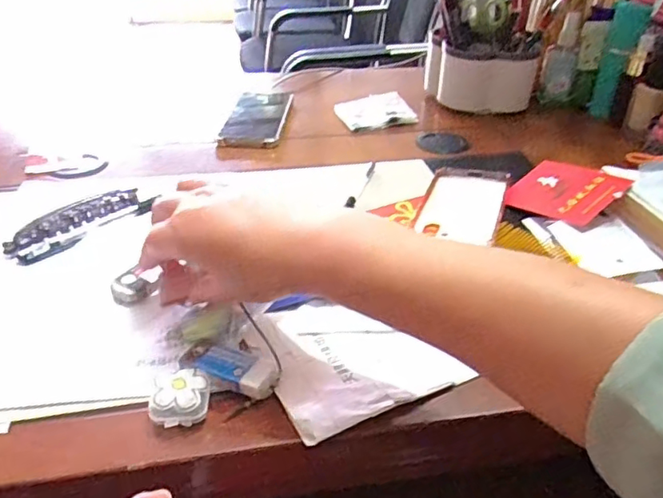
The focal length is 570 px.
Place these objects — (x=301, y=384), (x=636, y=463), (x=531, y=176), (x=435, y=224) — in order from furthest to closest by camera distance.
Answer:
1. (x=531, y=176)
2. (x=435, y=224)
3. (x=301, y=384)
4. (x=636, y=463)

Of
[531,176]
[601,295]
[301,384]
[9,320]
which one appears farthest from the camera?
[531,176]

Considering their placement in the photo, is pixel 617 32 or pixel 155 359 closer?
pixel 155 359

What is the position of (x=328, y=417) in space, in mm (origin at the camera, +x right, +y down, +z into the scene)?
(-2, 99, 334)

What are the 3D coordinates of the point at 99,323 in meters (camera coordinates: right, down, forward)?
(-0.168, 0.054, 0.413)

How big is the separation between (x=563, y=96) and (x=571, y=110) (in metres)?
0.024

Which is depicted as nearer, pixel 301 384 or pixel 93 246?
pixel 301 384

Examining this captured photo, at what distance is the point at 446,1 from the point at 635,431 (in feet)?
2.014

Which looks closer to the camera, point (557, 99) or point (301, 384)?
point (301, 384)

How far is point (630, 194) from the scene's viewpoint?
517 millimetres

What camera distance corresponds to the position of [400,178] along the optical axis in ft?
1.972

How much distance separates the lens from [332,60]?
1656mm

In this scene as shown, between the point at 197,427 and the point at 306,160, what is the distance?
1.184 ft

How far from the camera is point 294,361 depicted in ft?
1.231

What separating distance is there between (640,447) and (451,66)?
0.626 meters

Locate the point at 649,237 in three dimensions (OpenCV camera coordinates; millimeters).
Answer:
(269, -10, 483)

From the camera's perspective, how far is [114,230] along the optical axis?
49.9cm

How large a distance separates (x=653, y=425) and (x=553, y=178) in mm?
389

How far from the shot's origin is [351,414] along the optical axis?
33.6cm

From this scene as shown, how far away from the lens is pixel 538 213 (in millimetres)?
536

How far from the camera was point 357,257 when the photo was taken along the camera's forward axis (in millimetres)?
300

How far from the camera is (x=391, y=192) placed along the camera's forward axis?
1.889ft

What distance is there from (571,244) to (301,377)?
0.886 feet
